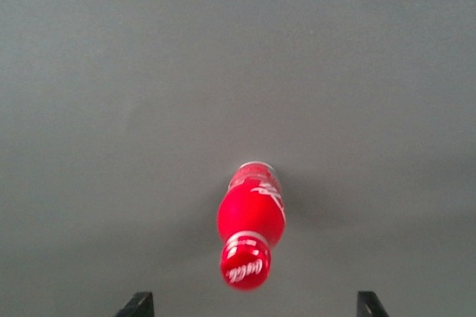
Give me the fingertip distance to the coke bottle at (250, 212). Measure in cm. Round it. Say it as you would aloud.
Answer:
Nine centimetres
